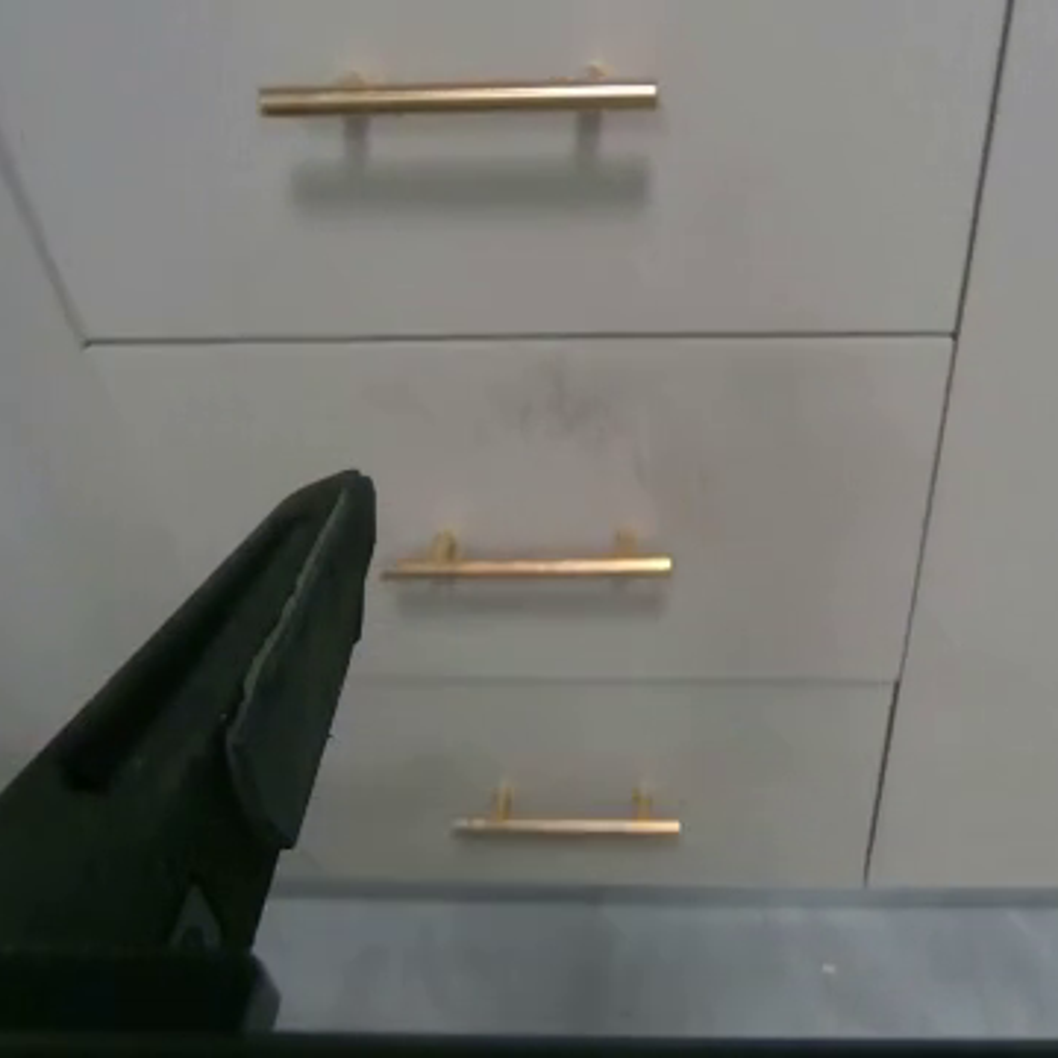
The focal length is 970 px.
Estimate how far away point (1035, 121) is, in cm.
37.4
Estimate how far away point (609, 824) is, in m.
0.66
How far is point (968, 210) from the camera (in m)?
0.40
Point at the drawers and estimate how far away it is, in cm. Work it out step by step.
Position in the image: (515, 221)
Edges: (19, 168), (974, 168)
Size in the image = 974 - 19 = 955 px
True size ≈ 38.0 cm
Depth = focal length × true size / size in the image = 970 × 38.0 / 955 = 38.6 cm
